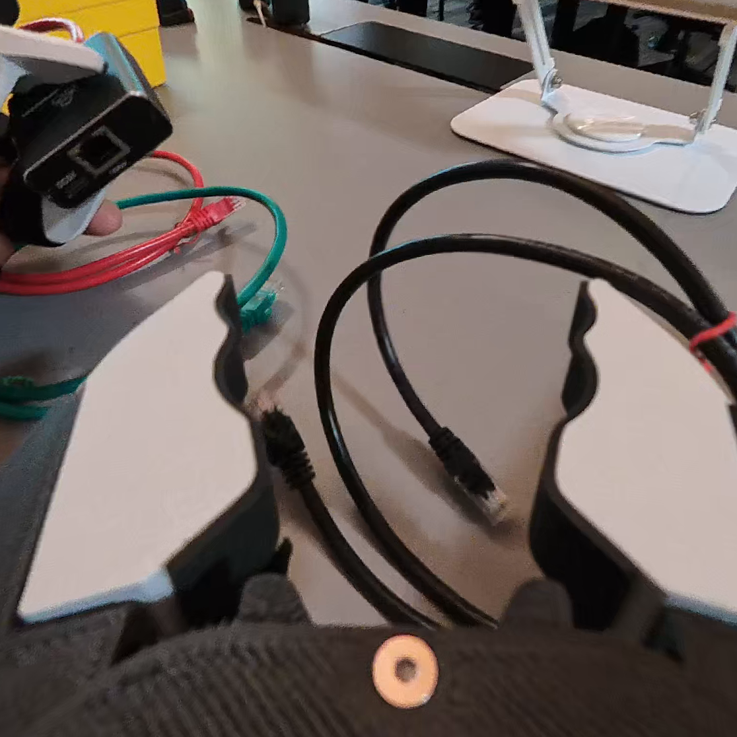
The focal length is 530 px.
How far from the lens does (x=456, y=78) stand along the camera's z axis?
516 mm

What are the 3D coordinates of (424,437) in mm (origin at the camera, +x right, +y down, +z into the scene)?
(26, 27, 232)

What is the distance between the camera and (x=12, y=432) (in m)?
0.241

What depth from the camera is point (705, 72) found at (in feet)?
6.507

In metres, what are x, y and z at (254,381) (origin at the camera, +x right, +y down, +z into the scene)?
(-0.051, 0.003, 0.255)

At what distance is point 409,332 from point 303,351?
5.5 centimetres

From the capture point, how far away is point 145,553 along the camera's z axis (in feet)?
0.229

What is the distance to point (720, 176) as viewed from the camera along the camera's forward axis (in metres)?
0.368

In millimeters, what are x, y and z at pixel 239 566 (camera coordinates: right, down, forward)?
(-17, 26, 77)

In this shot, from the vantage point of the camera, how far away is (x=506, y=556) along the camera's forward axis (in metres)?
0.198

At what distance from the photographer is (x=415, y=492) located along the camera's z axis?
0.216 meters

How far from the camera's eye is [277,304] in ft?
0.951

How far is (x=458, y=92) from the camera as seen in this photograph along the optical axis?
491mm
